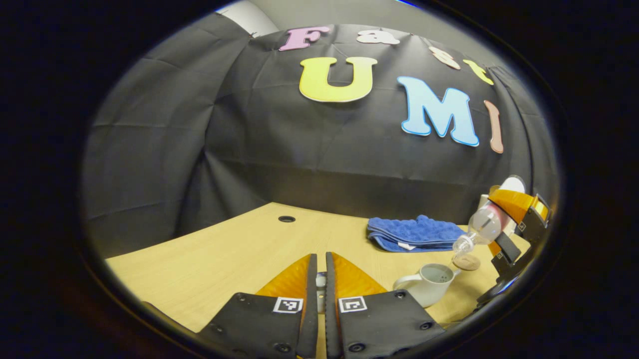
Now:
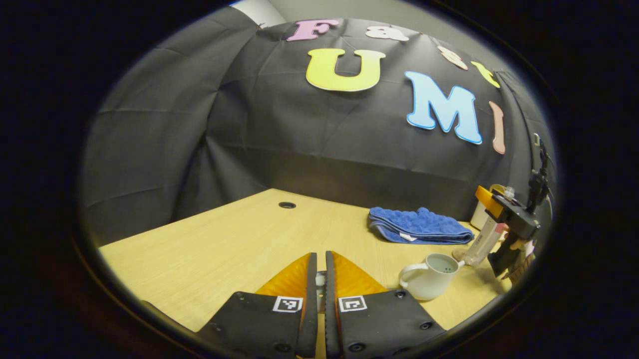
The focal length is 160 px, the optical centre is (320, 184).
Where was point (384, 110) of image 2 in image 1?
[378, 119]
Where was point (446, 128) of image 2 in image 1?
[442, 133]
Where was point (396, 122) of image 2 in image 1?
[391, 130]
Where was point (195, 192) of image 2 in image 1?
[197, 207]
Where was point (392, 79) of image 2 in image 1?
[385, 86]
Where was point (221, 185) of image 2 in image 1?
[222, 200]
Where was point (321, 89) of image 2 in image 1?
[315, 101]
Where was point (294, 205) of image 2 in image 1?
[294, 219]
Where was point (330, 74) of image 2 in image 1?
[323, 85]
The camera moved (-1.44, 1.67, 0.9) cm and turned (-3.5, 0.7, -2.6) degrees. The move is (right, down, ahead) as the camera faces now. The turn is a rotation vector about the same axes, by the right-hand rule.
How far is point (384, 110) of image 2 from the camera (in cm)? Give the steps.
In image 1: (378, 119)
Lens distortion: too large to triangulate
Depth ≈ 52.6 cm
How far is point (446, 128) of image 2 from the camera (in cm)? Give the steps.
In image 1: (442, 133)
Lens distortion: too large to triangulate
Depth ≈ 46.3 cm
